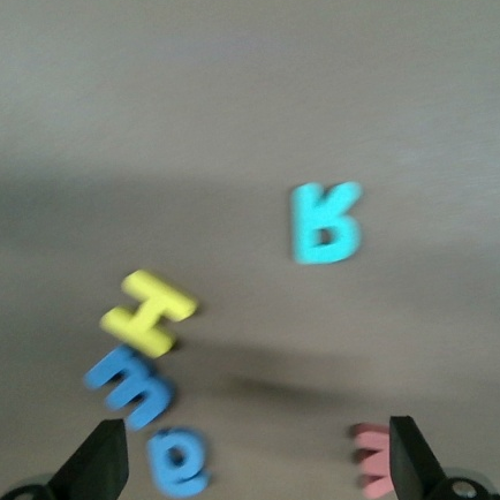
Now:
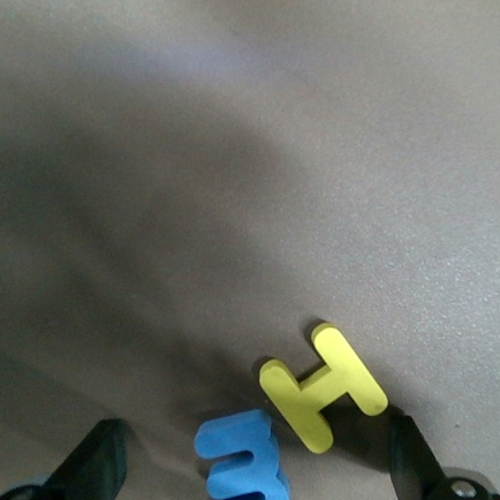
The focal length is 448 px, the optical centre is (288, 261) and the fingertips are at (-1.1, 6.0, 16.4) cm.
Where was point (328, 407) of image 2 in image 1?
[158, 321]
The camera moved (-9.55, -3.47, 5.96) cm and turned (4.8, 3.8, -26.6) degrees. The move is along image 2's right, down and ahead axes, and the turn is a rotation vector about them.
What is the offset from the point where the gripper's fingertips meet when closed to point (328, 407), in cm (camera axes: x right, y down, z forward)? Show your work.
Same point in image 1: (158, 321)
Lens distortion: small
Corrected for the turn = (158, 321) rotated by (-4.8, -3.8, 26.6) degrees = (102, 286)
Shift in x = 102 - 328 = -226 px
Pixels from centre = 102 - 288 = -186 px
Depth = (focal length * move right - pixels from centre * move ahead) / shift = (448 * (-9.55) - (-186) * 5.96) / (-226) = (-4278.4 - (-1108.56)) / (-226) = -3169.84 / (-226) = 14.0 cm
Right of the camera = (x - centre x) * depth / focal length = (328 - 288) * 14.0 / 448 = 1.2 cm
Down from the camera = (y - centre y) * depth / focal length = (407 - 261) * 14.0 / 448 = 4.6 cm
Offset = (right, down, depth) - fingertips = (1.2, 4.6, 14.0) - (-1.1, 6.0, 16.4) = (2.3, -1.4, -2.4) cm
Between the fingers? maybe
